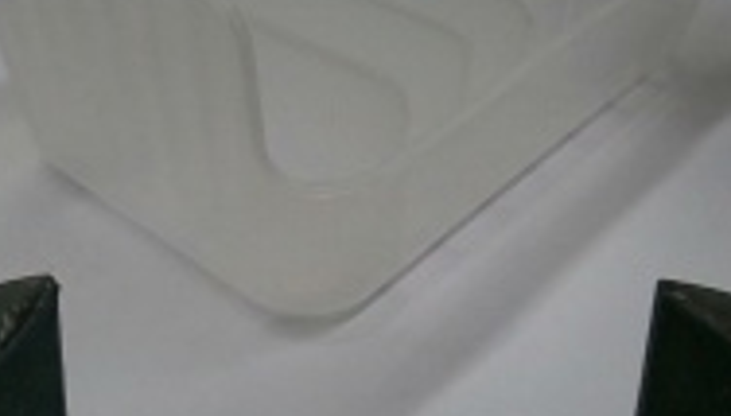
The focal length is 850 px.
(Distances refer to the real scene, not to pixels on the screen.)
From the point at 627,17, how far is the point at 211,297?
15.1 cm

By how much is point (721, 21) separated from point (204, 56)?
0.26 meters

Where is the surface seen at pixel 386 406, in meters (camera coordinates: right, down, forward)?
(0.005, 0.047, 0.199)

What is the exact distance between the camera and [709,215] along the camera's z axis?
10.40 inches

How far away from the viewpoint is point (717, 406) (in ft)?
0.30

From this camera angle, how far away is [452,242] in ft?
0.81

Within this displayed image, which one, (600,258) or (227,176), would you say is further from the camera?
(600,258)

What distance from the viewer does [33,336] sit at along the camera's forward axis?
87mm

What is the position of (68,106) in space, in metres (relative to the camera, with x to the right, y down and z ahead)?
(-0.081, -0.027, 0.224)

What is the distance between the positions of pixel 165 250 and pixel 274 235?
0.186ft

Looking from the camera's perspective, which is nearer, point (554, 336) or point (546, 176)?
point (554, 336)

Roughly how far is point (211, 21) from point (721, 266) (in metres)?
0.16

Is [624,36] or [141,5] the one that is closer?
[141,5]

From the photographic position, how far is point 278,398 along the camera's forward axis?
0.20 meters

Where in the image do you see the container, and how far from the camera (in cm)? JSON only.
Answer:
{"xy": [305, 68], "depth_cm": 29.6}

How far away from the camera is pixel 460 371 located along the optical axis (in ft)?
0.69

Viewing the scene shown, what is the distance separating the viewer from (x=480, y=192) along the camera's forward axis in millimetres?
245

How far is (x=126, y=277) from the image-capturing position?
0.23m
